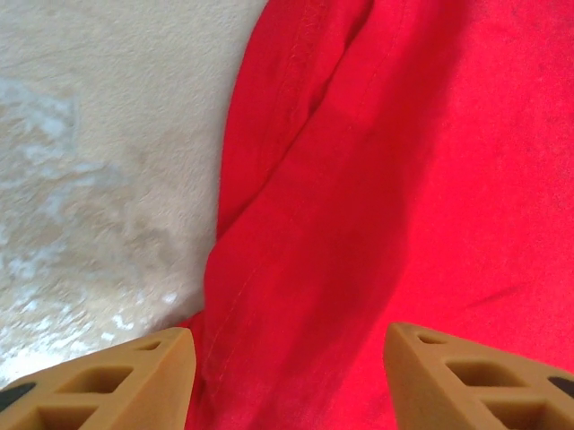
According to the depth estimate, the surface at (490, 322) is 0.150 metres from the camera.
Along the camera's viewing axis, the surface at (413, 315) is 0.134 metres out.
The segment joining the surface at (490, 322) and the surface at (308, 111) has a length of 0.119 metres.
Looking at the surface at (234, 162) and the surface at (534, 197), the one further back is the surface at (534, 197).
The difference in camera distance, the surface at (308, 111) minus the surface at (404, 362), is 0.037 metres.
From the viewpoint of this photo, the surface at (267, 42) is 0.110 metres away.
